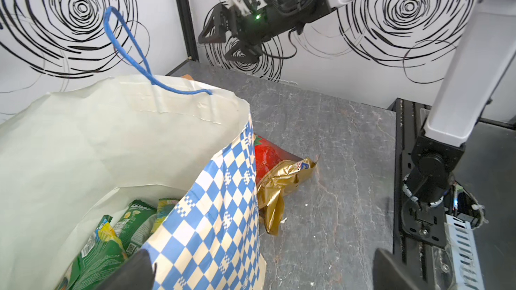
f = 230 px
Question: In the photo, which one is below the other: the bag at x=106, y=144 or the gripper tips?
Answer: In the photo, the gripper tips are below the bag at x=106, y=144.

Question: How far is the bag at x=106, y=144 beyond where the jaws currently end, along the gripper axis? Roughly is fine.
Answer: About 0.23 m, forward only.

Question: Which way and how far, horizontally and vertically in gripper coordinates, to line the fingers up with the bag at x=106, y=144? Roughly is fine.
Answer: The gripper should go 0.22 m left and 0.08 m down.

